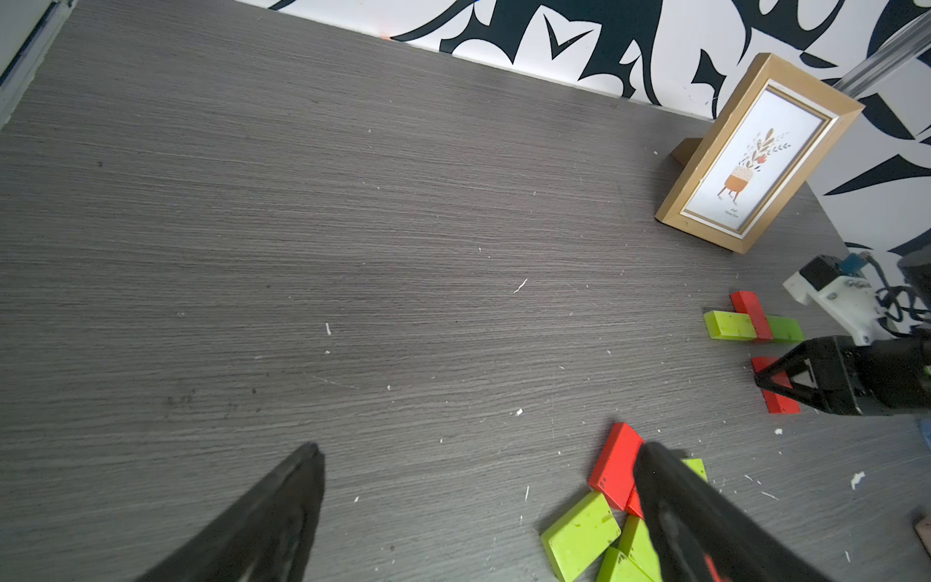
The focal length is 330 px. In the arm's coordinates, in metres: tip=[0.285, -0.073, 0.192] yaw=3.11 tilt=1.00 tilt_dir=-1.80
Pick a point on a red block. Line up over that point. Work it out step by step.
Red block: pixel (612, 476)
Where the gripper would land: (404, 467)
Error right in the picture ≈ 0.172 m
Error up in the picture ≈ -0.007 m
Picture right, in the arm's axes = (cos(yaw), sin(yaw)) = (cos(3.11), sin(3.11)) = (-1.000, 0.032)
Picture up, in the arm's axes = (-sin(yaw), cos(yaw)) = (-0.032, -1.000)
Move = error right · picture right + error up · picture up = 0.172 · (-1.000, 0.032) + (-0.007) · (-0.032, -1.000) = (-0.172, 0.013) m
Target = tip + move = (0.285, -0.073) + (-0.172, 0.013) = (0.113, -0.060) m
Distance to move = √((-0.172)² + 0.013²) = 0.172 m
Lined up to begin with (within 0.02 m)? 0.172 ≥ 0.02, so no
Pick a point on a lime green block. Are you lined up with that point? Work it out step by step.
Lime green block: pixel (583, 532)
Where the gripper would land: (404, 467)
Error right in the picture ≈ 0.138 m
Error up in the picture ≈ -0.042 m
Picture right, in the arm's axes = (cos(yaw), sin(yaw)) = (cos(3.11), sin(3.11)) = (-1.000, 0.032)
Picture up, in the arm's axes = (-sin(yaw), cos(yaw)) = (-0.032, -1.000)
Move = error right · picture right + error up · picture up = 0.138 · (-1.000, 0.032) + (-0.042) · (-0.032, -1.000) = (-0.137, 0.046) m
Target = tip + move = (0.285, -0.073) + (-0.137, 0.046) = (0.148, -0.027) m
Distance to move = √((-0.137)² + 0.046²) = 0.145 m
Lined up (within 0.02 m)? 0.145 ≥ 0.02, so no
